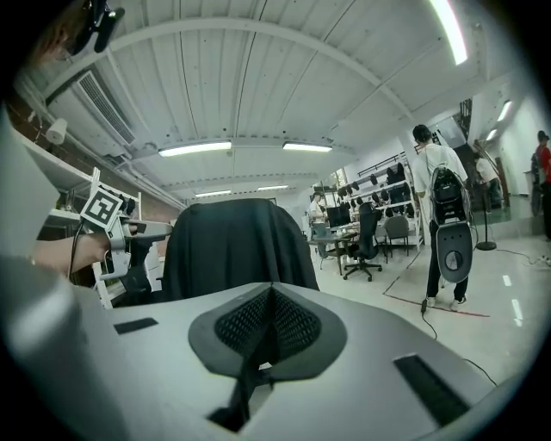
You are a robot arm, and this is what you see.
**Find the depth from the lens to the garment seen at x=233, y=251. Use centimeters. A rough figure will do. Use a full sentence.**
Along the camera's viewing axis, the garment seen at x=233, y=251 is 31 cm out.

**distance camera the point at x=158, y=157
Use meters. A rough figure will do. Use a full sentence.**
Measured from the camera, the point at x=158, y=157 is 2.08 m away.

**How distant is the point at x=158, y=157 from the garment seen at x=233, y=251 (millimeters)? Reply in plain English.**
Straight-line distance, the garment seen at x=233, y=251 to the point at x=158, y=157: 3266 mm.

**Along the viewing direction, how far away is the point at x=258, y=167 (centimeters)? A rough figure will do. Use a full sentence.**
Looking through the camera, the point at x=258, y=167 is about 383 cm away.

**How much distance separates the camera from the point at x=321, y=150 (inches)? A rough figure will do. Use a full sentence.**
The camera sees the point at x=321, y=150 at a depth of 103 in.

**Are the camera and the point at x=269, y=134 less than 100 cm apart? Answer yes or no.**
no

